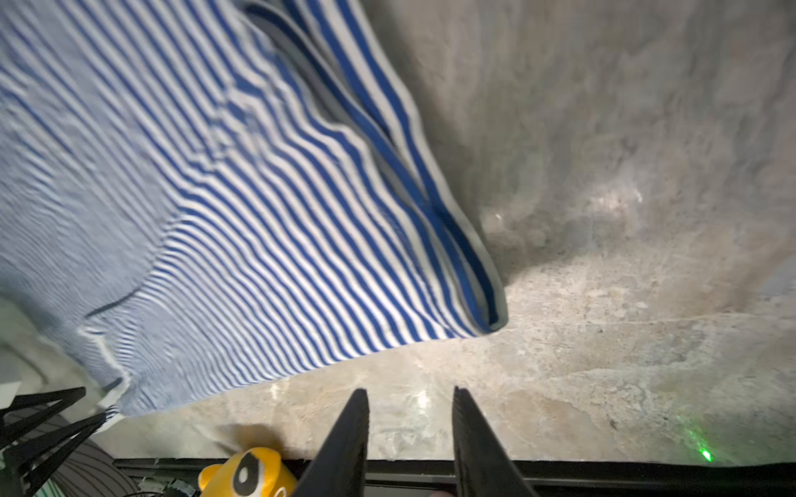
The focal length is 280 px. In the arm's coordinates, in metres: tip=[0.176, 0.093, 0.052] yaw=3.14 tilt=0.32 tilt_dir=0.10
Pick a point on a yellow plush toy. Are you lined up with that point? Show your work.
Yellow plush toy: at (255, 475)
Going straight down, the gripper lands at: (434, 314)
Gap right in the picture ≈ -0.145 m
Gap up in the picture ≈ -0.190 m
Picture right, in the arm's axes = (cos(yaw), sin(yaw)) = (cos(3.14), sin(3.14)) = (-1.000, 0.002)
Picture up, in the arm's axes = (-sin(yaw), cos(yaw)) = (-0.002, -1.000)
Move = gap right × picture right + gap up × picture up = -0.145 × (-1.000, 0.002) + (-0.190) × (-0.002, -1.000) = (0.145, 0.190) m
New position = tip + move = (0.176, 0.093) + (0.145, 0.190) = (0.321, 0.283) m
Length of the move = √(0.145² + 0.190²) = 0.239 m
Lined up (within 0.02 m)? 0.239 ≥ 0.02, so no
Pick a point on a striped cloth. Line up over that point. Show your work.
Striped cloth: at (239, 233)
Going straight down, the gripper lands at: (434, 314)
Gap right in the picture ≈ -0.102 m
Gap up in the picture ≈ 0.026 m
Picture right, in the arm's axes = (cos(yaw), sin(yaw)) = (cos(3.14), sin(3.14)) = (-1.000, 0.002)
Picture up, in the arm's axes = (-sin(yaw), cos(yaw)) = (-0.002, -1.000)
Move = gap right × picture right + gap up × picture up = -0.102 × (-1.000, 0.002) + 0.026 × (-0.002, -1.000) = (0.102, -0.026) m
New position = tip + move = (0.176, 0.093) + (0.102, -0.026) = (0.278, 0.067) m
Length of the move = √(0.102² + (-0.026)²) = 0.105 m
Lined up before moving (within 0.02 m)? 0.105 ≥ 0.02, so no
